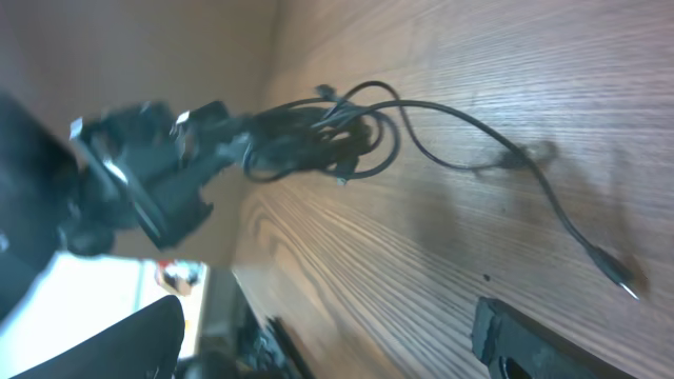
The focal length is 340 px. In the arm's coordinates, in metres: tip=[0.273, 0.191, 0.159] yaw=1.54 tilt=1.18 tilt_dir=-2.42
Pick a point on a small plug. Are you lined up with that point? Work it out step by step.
Small plug: at (609, 264)
Where the gripper would land if it went straight down: (614, 308)
Gap right in the picture ≈ 0.002 m
Gap up in the picture ≈ 0.022 m
Picture right, in the arm's axes = (cos(yaw), sin(yaw)) = (cos(1.54), sin(1.54)) = (0.031, 1.000)
Picture up, in the arm's axes = (-sin(yaw), cos(yaw)) = (-1.000, 0.031)
Move = gap right · picture right + gap up · picture up = 0.002 · (0.031, 1.000) + 0.022 · (-1.000, 0.031) = (-0.022, 0.003) m
New position = tip + move = (0.273, 0.191) + (-0.022, 0.003) = (0.251, 0.194) m
Distance to move = √((-0.022)² + 0.003²) = 0.022 m
Lined up (within 0.02 m)? 0.022 ≥ 0.02, so no
